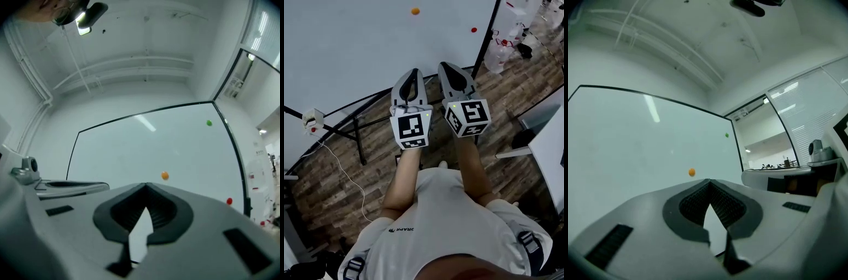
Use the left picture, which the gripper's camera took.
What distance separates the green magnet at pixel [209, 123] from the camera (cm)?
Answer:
That's 34.2 cm.
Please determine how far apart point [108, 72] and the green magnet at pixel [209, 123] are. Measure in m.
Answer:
approx 2.065 m
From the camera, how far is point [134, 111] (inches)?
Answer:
It's 52.1 in away.
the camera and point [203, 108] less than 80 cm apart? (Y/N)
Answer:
Y.
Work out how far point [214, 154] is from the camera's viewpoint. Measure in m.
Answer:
Estimated at 0.280 m.
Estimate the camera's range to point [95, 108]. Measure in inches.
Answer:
Roughly 58.0 in.
